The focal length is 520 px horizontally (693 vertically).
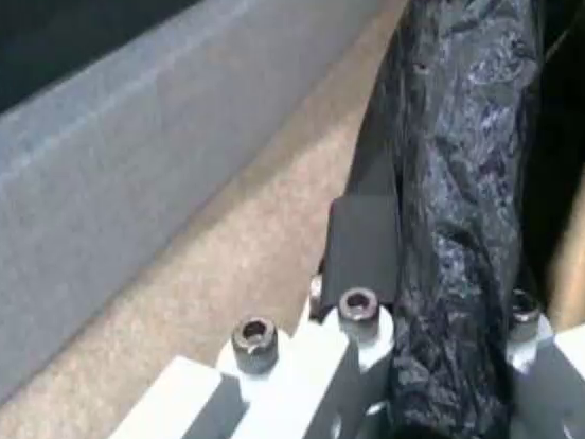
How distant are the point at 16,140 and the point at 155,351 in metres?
0.195

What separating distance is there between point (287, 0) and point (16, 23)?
0.284 meters

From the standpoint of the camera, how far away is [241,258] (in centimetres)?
58.9

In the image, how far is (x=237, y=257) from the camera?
0.588 meters

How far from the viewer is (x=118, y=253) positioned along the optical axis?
53.5 cm

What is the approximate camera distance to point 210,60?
0.524 meters

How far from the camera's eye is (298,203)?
0.627 meters

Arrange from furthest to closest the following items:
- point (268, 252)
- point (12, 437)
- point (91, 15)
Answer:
point (268, 252)
point (12, 437)
point (91, 15)

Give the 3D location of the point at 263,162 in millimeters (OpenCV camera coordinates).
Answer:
(-34, -54, 656)

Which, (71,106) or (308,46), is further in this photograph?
(308,46)

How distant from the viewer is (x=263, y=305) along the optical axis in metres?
0.553

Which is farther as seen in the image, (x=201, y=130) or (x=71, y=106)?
(x=201, y=130)

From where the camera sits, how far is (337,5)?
26.57 inches

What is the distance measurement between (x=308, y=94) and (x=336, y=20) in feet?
0.277

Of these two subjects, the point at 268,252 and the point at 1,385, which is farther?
the point at 268,252

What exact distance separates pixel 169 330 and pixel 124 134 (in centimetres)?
15.6

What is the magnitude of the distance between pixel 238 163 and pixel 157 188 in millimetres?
122

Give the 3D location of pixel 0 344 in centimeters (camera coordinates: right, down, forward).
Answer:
(-24.2, 7.7, 47.7)

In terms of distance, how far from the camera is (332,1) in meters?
0.659

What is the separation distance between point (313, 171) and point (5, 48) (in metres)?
0.350

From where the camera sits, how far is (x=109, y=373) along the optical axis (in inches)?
20.64

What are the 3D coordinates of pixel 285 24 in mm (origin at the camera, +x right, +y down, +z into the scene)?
(-6, -169, 599)

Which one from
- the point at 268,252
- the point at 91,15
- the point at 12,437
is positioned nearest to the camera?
the point at 91,15
